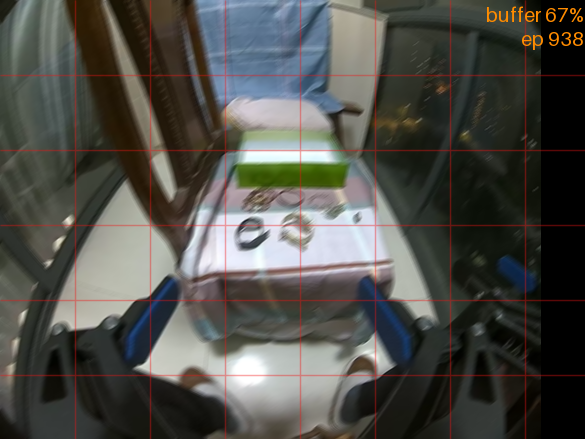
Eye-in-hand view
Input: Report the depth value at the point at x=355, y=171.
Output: Roughly 0.592 meters from the viewpoint.
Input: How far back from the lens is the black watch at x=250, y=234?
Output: That's 0.435 meters.
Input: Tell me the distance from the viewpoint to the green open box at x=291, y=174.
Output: 0.513 meters or so.
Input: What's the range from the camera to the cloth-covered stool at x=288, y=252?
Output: 0.403 meters, roughly.
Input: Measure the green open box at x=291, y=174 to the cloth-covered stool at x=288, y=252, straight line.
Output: I get 0.201 meters.
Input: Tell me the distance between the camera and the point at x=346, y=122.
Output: It's about 1.337 meters away.
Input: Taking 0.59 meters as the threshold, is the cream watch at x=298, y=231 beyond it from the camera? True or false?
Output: False
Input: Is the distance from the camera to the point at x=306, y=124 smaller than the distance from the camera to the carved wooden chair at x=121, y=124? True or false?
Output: False
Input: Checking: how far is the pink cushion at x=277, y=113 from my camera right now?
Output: The depth is 0.736 meters.
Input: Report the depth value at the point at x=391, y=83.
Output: Looks like 0.994 meters.
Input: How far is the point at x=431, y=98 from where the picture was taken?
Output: Close to 0.700 meters.
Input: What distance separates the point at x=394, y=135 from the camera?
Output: The depth is 1.081 meters.
